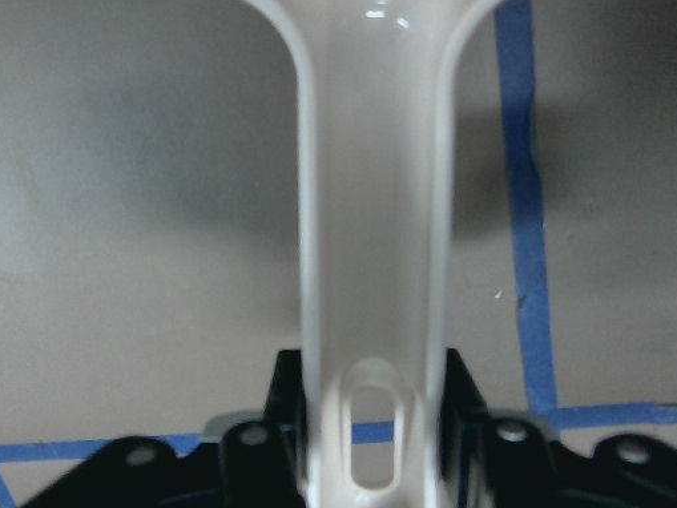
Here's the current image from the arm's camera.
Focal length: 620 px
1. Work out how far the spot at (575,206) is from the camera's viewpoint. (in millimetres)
194
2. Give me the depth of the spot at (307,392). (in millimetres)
140
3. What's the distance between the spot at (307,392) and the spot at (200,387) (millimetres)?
102
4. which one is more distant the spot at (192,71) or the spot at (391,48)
spot at (192,71)
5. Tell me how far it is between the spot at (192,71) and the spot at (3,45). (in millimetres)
64
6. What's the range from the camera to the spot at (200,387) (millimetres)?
230
